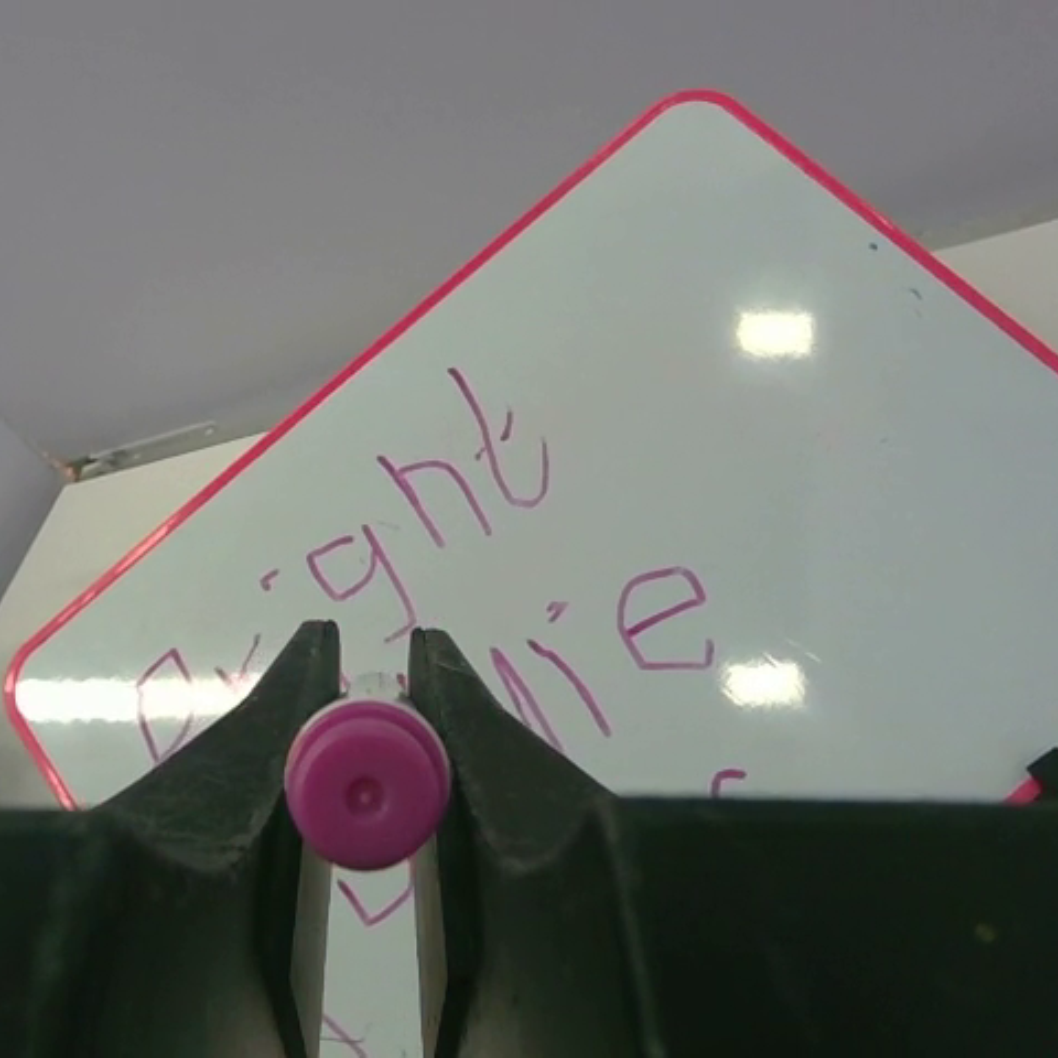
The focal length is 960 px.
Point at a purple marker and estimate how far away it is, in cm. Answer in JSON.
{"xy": [369, 765], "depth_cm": 8.3}
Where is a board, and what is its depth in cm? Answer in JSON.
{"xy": [816, 560], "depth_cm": 36.4}
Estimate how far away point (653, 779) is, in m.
0.36
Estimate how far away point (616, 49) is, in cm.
54.2
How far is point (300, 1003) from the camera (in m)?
0.09
